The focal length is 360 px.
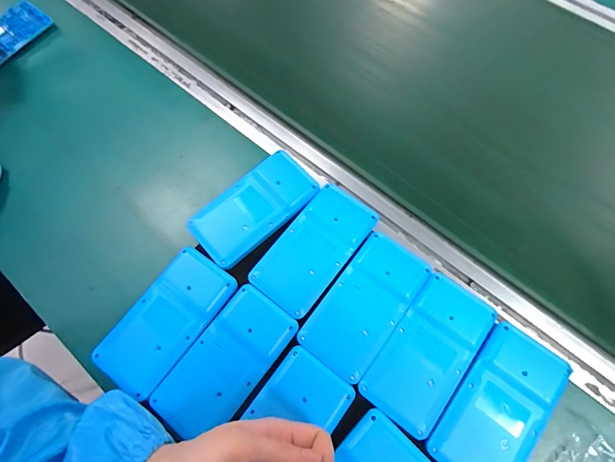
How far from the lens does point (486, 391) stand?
321mm

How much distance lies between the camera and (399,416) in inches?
12.52

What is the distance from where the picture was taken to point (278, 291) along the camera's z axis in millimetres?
362

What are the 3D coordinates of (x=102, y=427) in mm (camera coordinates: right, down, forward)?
(-143, 137, 255)

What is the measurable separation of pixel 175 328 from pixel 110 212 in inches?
8.61

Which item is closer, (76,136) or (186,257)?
(186,257)

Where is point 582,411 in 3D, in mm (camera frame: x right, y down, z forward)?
(251, 165, 334)

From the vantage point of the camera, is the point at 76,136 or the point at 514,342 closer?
the point at 514,342

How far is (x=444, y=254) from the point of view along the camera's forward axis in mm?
404

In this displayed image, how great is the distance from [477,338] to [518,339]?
3.6 cm

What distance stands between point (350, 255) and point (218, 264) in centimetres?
13.6

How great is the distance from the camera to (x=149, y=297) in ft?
1.18

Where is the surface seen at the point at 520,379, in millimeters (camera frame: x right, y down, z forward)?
(187, 131, 321)

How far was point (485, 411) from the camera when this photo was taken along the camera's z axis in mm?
315

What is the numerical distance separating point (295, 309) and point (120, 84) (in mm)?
416

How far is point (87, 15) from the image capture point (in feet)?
1.79

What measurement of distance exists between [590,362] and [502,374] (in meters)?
0.10

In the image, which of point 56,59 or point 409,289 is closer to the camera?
point 409,289

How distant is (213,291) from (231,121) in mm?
232

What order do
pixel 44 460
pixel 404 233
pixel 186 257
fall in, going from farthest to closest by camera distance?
pixel 404 233 > pixel 186 257 > pixel 44 460

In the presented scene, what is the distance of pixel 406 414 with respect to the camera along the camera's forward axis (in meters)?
0.32

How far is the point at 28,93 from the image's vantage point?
50.6 cm

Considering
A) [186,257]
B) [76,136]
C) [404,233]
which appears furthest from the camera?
[76,136]
